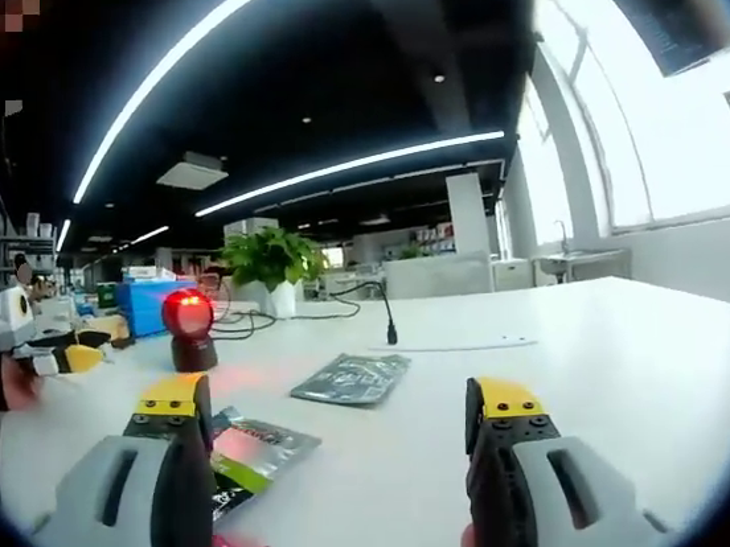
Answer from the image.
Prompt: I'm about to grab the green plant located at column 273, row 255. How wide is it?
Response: Around 18.8 cm across.

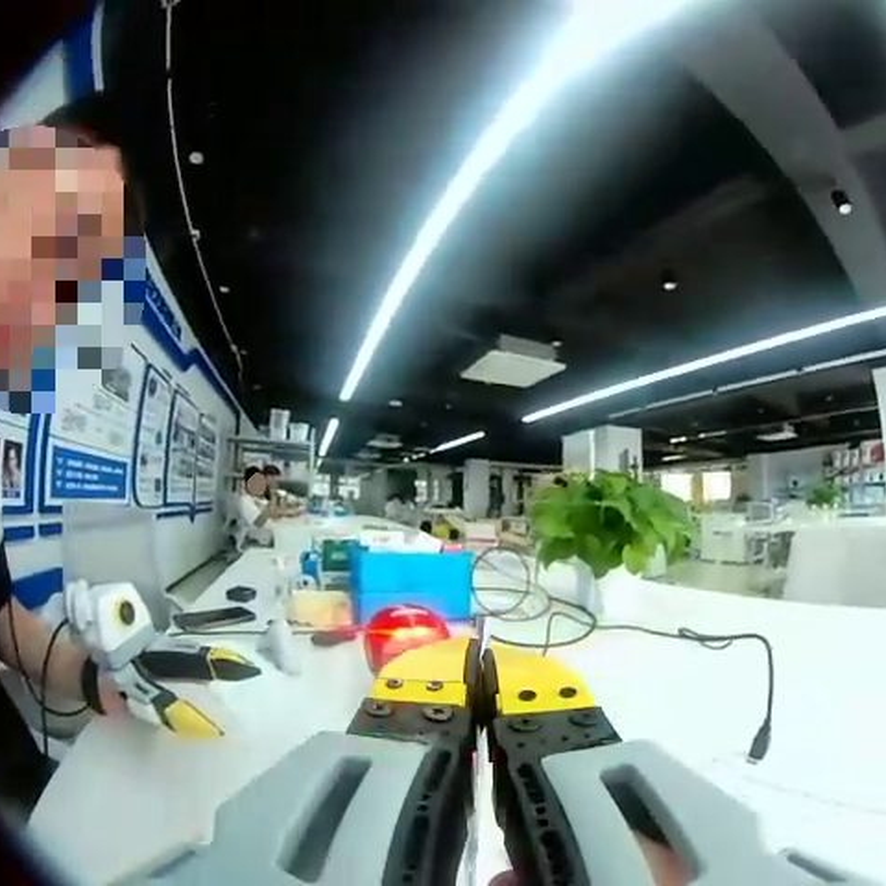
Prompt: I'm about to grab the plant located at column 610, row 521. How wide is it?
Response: Around 19.2 cm across.

